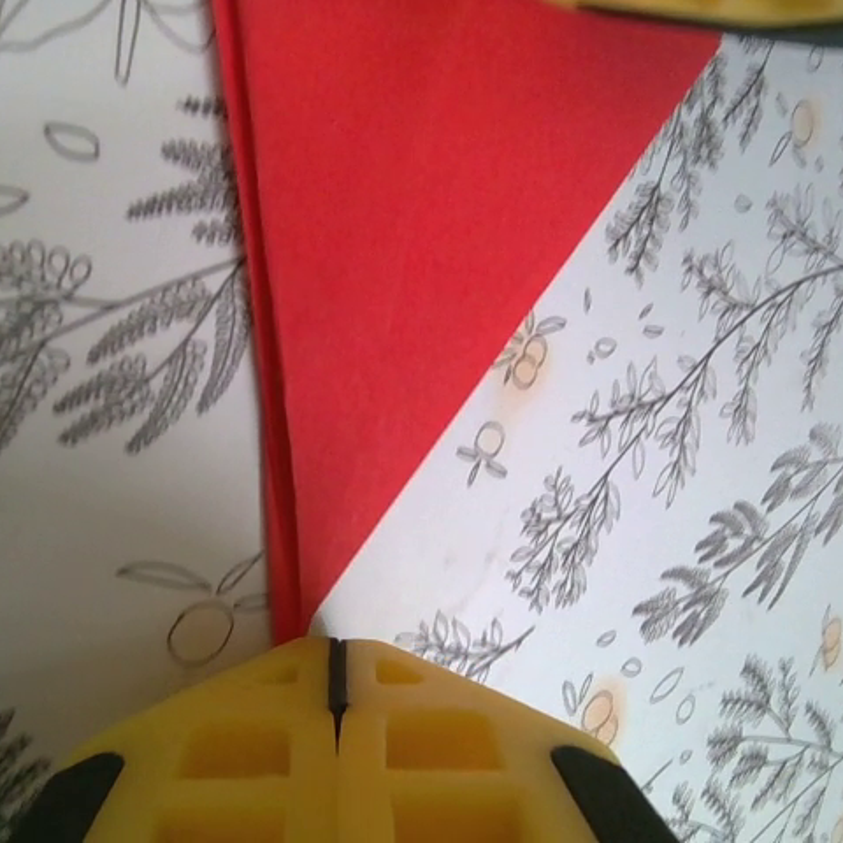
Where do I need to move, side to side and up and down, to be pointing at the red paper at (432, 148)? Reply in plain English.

To face the red paper at (432, 148) head-on, the hand should translate 1 centimetre to the right and 6 centimetres up.

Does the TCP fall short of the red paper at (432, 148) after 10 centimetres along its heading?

no

